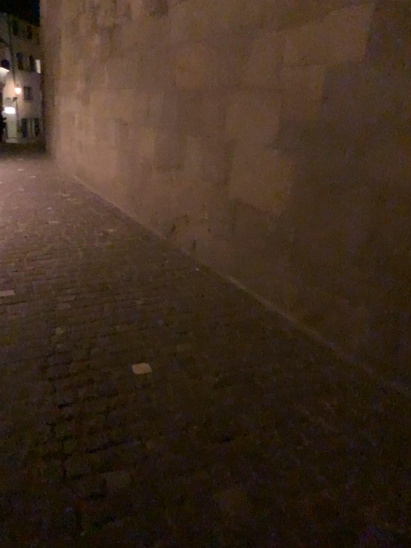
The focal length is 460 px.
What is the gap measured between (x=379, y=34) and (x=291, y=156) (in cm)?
81

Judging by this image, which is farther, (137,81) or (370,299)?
(137,81)

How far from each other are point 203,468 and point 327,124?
6.15 feet

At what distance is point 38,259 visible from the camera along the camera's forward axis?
3760mm

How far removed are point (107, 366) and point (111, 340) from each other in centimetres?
26

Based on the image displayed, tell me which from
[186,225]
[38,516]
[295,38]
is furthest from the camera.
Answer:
[186,225]

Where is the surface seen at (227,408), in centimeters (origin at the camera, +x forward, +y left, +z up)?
(204, -10, -63)

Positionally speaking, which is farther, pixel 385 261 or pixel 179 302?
pixel 179 302

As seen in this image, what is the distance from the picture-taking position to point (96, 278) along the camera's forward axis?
11.2 ft

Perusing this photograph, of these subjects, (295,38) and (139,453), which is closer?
(139,453)

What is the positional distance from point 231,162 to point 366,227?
1340 millimetres

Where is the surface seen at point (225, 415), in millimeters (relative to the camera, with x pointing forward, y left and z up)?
(2000, -88, -647)

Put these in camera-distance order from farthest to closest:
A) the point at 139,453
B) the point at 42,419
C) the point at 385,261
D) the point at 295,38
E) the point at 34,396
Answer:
the point at 295,38
the point at 385,261
the point at 34,396
the point at 42,419
the point at 139,453

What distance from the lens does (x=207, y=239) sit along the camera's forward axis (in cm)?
379

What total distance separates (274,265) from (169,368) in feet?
3.58

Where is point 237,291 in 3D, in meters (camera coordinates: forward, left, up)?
(3.26, -0.24, -0.17)

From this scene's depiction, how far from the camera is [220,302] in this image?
3074mm

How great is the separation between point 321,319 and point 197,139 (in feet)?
6.43

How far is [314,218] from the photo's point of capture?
2668 millimetres

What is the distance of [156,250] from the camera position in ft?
13.3

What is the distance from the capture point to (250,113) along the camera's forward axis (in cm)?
312

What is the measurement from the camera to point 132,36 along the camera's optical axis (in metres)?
4.97

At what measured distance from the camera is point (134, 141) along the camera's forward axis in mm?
4988
